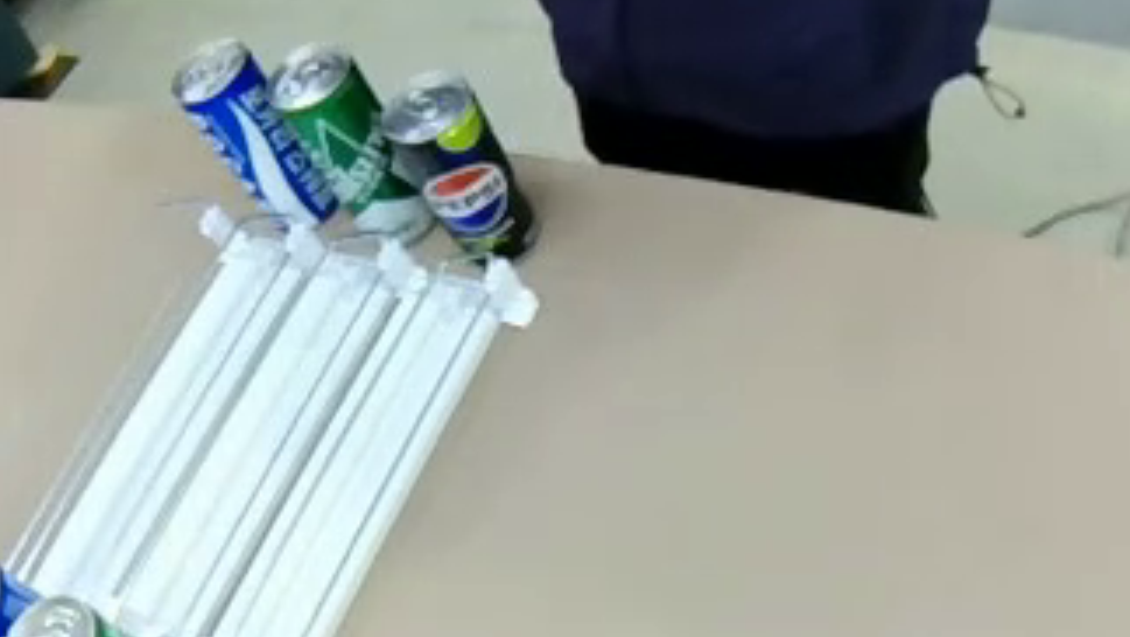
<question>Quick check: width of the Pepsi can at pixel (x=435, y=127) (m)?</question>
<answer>~0.049 m</answer>
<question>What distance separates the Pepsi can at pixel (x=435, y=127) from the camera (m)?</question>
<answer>~0.643 m</answer>
